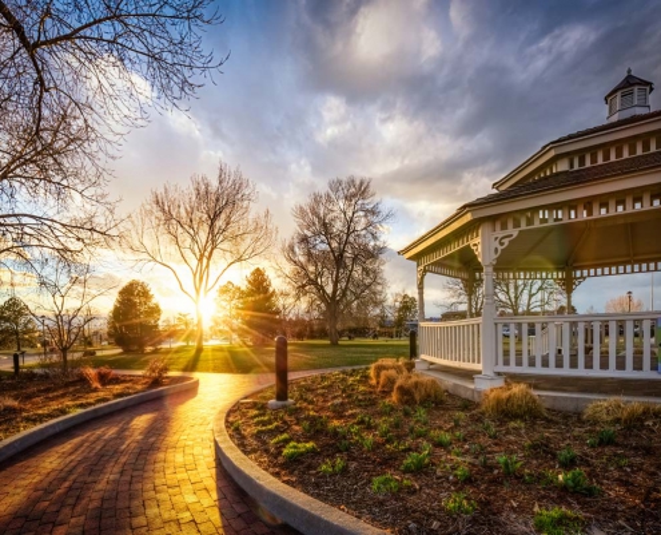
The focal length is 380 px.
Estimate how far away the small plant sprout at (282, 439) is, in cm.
440.6
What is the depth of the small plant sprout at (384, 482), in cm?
302.2
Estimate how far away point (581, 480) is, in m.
2.816
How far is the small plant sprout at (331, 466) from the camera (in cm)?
344.0
